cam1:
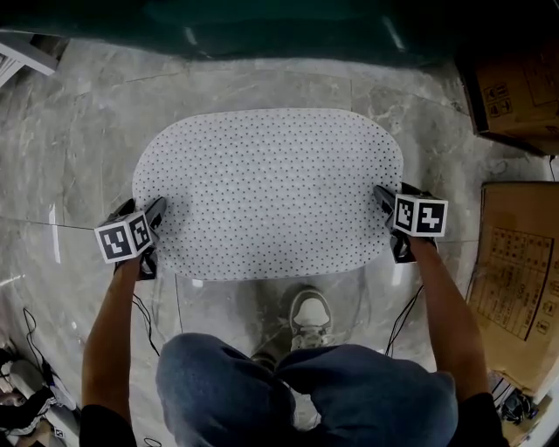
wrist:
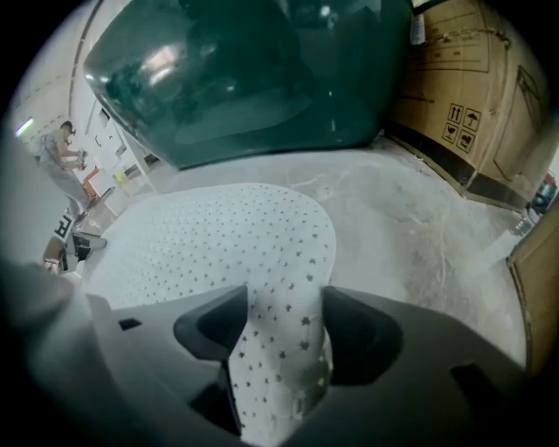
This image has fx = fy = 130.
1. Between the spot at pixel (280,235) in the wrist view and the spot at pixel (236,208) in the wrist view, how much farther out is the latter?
1.8 in
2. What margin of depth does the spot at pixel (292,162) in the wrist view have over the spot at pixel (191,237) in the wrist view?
4.8 in
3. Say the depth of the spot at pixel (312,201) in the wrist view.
7.1 in
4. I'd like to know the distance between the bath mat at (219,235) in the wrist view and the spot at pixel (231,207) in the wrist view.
2.2 in
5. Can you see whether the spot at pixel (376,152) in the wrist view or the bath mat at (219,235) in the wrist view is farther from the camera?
The spot at pixel (376,152) in the wrist view
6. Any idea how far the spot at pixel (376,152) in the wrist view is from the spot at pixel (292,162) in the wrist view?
9.5 in
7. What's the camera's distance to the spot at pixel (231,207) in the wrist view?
7.7 in
